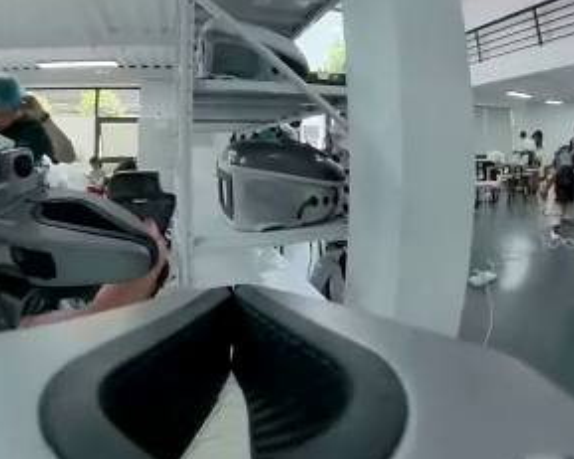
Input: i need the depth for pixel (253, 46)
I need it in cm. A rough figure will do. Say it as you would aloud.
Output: sixty-nine centimetres
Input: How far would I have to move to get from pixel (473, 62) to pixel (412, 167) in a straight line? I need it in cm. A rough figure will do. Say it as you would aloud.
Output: seven hundred centimetres
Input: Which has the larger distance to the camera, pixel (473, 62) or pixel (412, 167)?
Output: pixel (473, 62)
